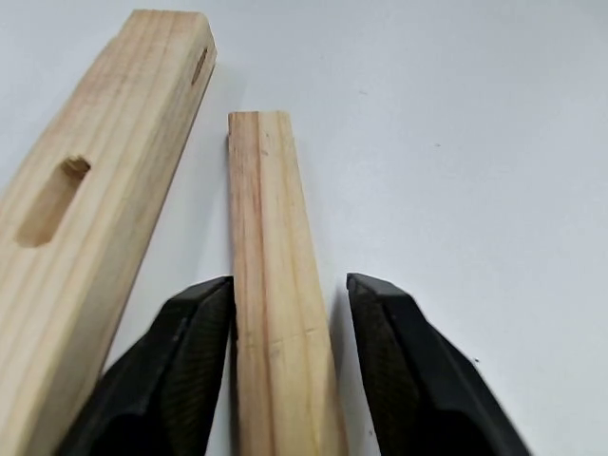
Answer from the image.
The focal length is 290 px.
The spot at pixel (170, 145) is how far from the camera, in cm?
11.3 cm
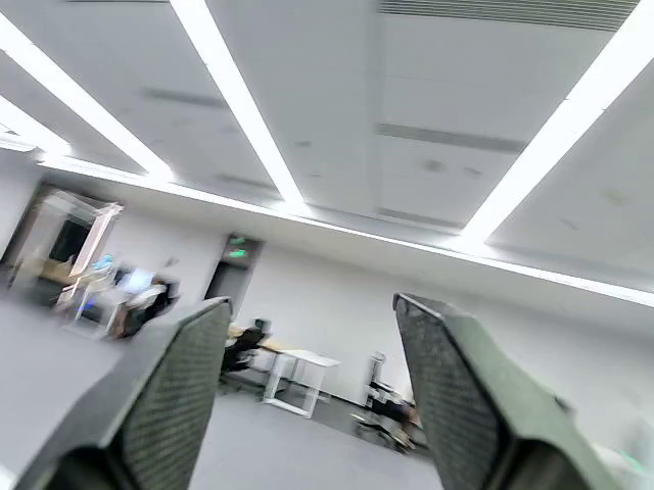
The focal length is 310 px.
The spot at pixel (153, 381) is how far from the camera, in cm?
6.0 cm
